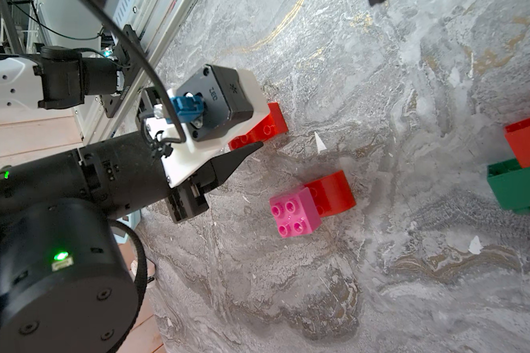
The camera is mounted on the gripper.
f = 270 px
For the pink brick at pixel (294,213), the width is 0.04 meters.
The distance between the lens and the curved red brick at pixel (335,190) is 0.23 meters.
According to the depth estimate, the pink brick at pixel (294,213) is 0.22 meters from the camera.
